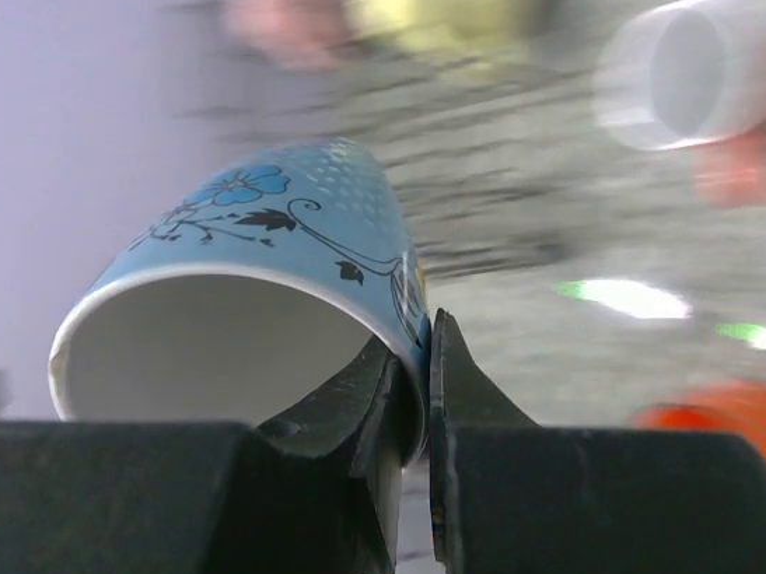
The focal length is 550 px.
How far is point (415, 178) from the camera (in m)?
0.703
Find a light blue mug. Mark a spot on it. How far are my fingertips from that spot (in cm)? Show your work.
Where the fingertips would meet: pixel (420, 323), depth ≈ 14.9 cm
Light blue mug: pixel (244, 298), depth ≈ 16.1 cm
Ahead = object depth - fingertip depth = 16.1 - 14.9 = 1.2 cm
Right of the fingertips ≈ -5.2 cm
Down from the fingertips ≈ -0.6 cm
Total distance = √(ahead² + right² + down²) = √(1.2² + (-5.2)² + (-0.6)²) = 5.4 cm
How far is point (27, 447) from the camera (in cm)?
3.3
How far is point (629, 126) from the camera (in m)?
0.453
